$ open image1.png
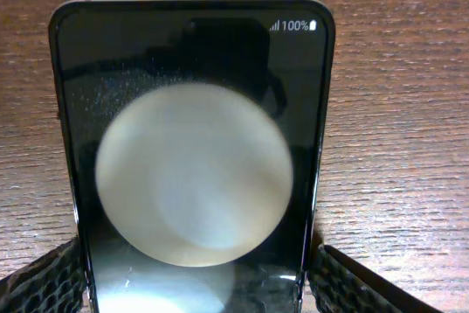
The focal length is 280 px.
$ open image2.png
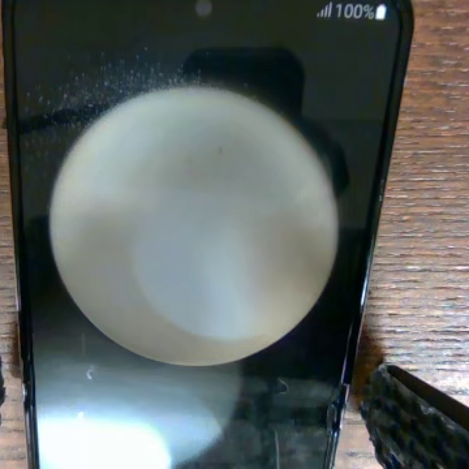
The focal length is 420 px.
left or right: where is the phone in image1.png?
Left.
